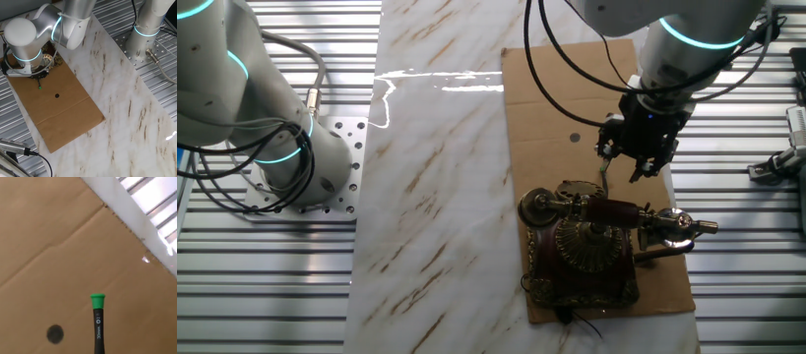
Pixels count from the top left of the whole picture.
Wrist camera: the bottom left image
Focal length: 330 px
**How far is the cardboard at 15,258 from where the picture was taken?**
16.2 in.

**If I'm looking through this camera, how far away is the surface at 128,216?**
16.5 in.

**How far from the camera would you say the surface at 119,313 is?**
15.7 in.

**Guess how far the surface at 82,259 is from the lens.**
16.1 in.

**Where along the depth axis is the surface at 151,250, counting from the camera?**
16.3 in.

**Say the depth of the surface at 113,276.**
16.0 in.

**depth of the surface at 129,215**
16.5 in.

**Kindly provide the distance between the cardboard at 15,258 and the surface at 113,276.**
4.8 in.

